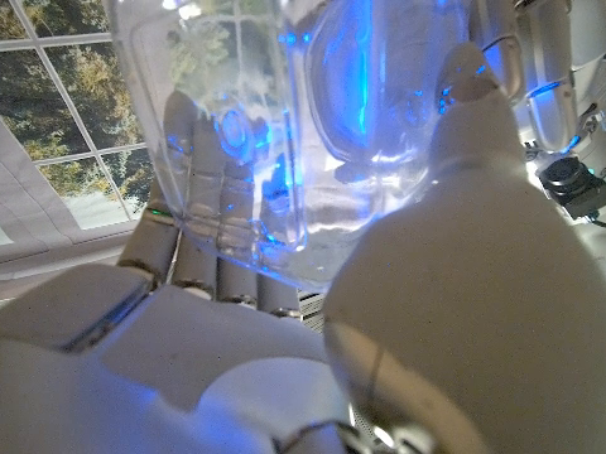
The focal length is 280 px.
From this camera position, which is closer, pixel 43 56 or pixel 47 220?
pixel 43 56

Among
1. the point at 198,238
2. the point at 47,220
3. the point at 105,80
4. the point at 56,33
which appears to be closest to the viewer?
the point at 198,238

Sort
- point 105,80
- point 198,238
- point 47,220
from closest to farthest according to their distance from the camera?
point 198,238 < point 105,80 < point 47,220

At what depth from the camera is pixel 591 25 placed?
0.159 metres

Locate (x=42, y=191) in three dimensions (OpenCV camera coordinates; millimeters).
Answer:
(-579, -73, 594)

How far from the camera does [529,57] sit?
0.566 ft

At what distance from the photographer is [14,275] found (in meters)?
0.700

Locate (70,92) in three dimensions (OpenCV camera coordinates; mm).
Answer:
(-429, -228, 501)

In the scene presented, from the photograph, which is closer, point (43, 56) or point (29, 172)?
point (43, 56)

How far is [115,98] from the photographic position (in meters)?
0.539

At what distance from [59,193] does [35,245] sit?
178mm

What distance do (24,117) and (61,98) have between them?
0.075 m

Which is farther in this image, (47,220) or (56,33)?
(47,220)

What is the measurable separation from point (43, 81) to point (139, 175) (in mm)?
230

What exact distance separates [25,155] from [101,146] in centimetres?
13.5

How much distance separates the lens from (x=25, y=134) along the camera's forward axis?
51.4 centimetres

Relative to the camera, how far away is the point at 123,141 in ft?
1.957

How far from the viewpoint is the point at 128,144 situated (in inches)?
23.78

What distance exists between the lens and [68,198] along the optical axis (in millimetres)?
630

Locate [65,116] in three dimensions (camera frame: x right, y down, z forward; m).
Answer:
(-0.459, -0.196, 0.523)

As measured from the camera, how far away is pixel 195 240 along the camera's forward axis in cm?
10.7

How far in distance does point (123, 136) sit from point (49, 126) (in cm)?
12.3

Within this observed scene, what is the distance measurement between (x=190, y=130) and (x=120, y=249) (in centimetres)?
82.4
